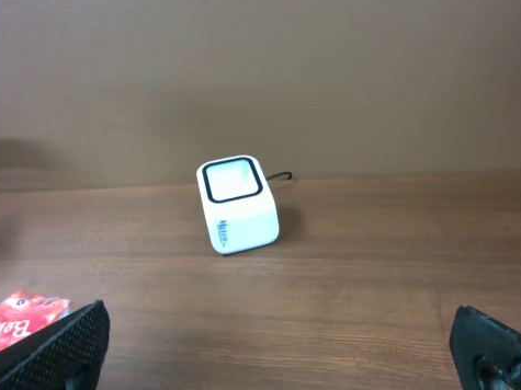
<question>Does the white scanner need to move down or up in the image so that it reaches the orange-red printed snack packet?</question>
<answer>Down.</answer>
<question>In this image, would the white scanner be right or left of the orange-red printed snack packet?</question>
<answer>Right.</answer>
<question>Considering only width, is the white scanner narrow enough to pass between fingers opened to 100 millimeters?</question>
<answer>Yes.</answer>
